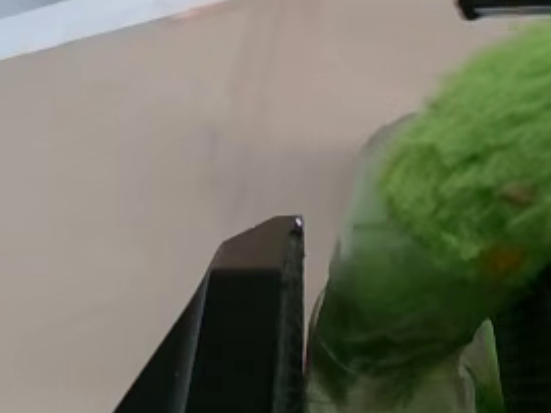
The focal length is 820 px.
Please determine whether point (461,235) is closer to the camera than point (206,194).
Yes

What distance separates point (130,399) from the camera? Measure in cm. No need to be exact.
7

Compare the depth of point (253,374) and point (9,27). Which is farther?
point (9,27)

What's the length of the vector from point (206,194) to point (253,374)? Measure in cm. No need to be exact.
40

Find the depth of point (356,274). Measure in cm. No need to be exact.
8

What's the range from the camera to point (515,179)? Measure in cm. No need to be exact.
7

